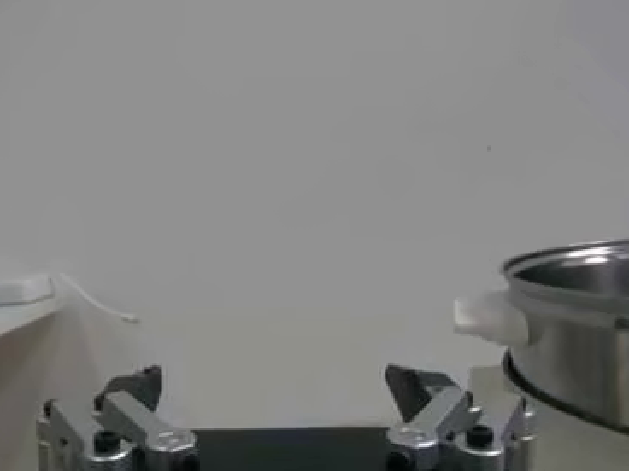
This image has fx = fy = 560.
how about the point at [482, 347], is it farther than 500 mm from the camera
Yep.
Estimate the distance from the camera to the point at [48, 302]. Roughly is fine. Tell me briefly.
Close to 639 mm.
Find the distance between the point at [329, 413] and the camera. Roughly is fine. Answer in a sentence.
I'd estimate 697 mm.
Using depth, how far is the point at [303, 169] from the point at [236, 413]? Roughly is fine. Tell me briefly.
roughly 314 mm
